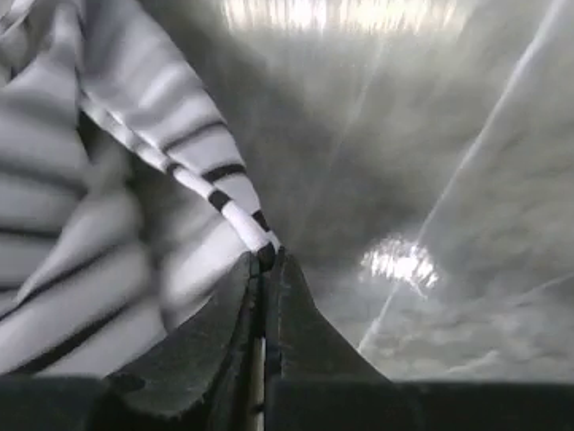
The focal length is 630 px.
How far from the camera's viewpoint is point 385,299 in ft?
0.74

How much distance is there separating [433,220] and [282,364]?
14.0 cm

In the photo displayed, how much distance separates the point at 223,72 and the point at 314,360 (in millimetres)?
171

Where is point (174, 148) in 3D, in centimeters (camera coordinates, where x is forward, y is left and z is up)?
(20.8, 3.8, 2.2)

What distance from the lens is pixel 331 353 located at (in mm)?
87

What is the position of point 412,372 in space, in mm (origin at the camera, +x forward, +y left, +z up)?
(225, -45, -56)

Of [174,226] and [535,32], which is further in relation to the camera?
[174,226]

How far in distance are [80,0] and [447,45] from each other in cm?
13.5

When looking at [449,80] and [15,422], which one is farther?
[449,80]

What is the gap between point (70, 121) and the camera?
229 millimetres

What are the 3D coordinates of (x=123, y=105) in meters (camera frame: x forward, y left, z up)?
(0.221, 0.058, 0.039)

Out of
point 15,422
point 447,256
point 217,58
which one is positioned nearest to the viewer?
point 15,422

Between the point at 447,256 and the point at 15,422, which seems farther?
the point at 447,256

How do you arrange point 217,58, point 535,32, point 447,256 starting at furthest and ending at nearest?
point 217,58
point 447,256
point 535,32

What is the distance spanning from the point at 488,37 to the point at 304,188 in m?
0.08

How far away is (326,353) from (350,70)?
5.78 inches

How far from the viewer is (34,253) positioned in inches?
8.81

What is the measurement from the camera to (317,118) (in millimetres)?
224

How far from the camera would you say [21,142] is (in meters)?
0.22

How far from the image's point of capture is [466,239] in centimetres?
20.9

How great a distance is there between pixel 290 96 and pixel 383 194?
0.163ft

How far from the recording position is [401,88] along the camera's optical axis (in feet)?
0.69

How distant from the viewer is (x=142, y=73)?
0.724 feet
